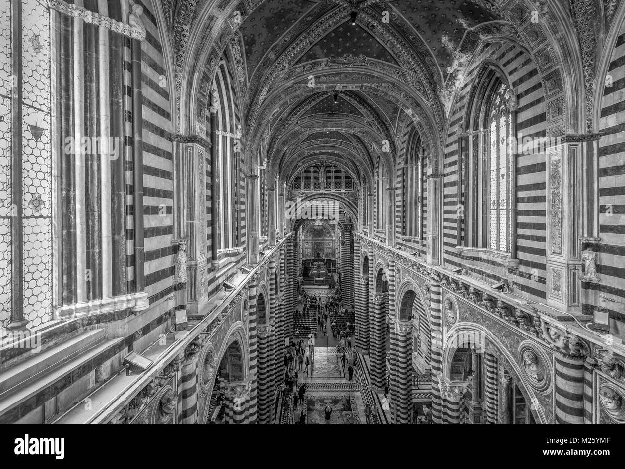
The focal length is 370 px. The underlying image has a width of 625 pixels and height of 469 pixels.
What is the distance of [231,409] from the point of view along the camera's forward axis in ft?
42.3

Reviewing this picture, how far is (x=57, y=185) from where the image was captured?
4.57 m

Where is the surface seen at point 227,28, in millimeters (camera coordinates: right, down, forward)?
(-1926, -4669, 8271)

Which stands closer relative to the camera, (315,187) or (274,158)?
(274,158)

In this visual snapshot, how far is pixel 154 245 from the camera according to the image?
6.18 metres

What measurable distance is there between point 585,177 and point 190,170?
25.8ft

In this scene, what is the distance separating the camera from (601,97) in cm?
703

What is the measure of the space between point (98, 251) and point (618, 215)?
869cm

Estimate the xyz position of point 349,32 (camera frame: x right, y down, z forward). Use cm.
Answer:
(132, -712, 1289)

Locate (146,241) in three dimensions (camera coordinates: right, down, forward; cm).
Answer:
(-268, 11, 590)

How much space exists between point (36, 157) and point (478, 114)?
1194 cm

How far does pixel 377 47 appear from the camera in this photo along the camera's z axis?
44.2 feet

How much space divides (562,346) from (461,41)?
9.34m

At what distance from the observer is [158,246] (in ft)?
20.9

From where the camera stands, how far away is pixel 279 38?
40.1ft

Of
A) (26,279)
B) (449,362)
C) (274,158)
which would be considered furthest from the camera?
(274,158)

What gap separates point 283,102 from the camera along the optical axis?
1530 centimetres

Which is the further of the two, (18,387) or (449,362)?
(449,362)

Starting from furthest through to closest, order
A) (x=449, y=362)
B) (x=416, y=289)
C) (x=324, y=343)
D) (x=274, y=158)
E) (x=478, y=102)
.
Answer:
(x=324, y=343) > (x=274, y=158) > (x=416, y=289) > (x=449, y=362) > (x=478, y=102)

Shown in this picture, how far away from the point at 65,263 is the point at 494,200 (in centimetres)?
1125

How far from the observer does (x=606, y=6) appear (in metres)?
6.75

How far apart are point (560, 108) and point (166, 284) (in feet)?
28.7
